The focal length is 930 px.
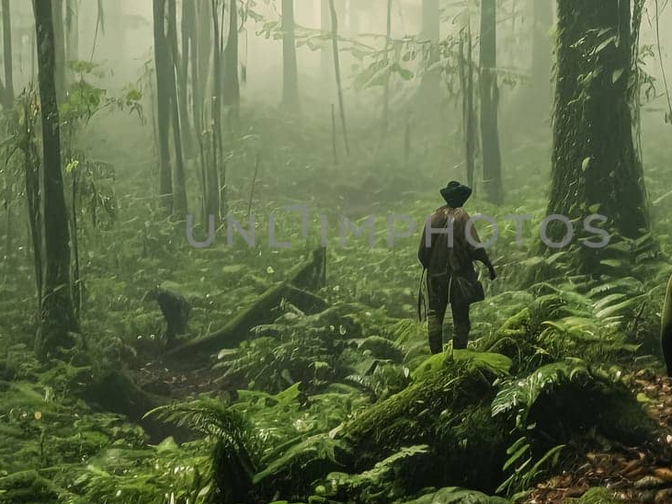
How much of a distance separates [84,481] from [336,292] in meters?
6.40

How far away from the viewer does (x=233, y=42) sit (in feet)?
84.4

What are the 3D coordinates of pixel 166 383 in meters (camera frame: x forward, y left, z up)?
(12.24, 2.17, -1.70)

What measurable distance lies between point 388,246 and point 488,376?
430 inches

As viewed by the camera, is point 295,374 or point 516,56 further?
point 516,56

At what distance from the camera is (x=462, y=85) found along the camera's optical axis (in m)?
17.5

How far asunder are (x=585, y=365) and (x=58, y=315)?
7.87 metres

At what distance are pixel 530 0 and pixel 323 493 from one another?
27489 mm

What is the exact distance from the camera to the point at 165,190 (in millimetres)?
20021

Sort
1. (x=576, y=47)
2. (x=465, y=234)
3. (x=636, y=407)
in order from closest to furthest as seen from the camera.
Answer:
(x=636, y=407) < (x=465, y=234) < (x=576, y=47)

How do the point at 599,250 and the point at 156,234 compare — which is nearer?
the point at 599,250

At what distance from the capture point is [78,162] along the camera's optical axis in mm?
12724

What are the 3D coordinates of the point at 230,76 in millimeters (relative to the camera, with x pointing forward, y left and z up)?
(27056, 3031, 5075)

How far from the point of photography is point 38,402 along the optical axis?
392 inches

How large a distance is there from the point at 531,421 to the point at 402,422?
932mm

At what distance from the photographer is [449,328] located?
10420 mm

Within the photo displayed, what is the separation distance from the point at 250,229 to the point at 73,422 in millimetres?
10397

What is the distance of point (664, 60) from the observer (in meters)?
37.8

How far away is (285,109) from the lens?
32.7 metres

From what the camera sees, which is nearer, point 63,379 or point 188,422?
point 188,422

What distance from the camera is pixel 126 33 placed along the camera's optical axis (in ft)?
180

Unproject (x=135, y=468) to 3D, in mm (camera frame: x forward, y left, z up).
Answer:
(7911, 1653, -1795)

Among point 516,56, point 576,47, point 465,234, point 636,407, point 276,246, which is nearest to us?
point 636,407
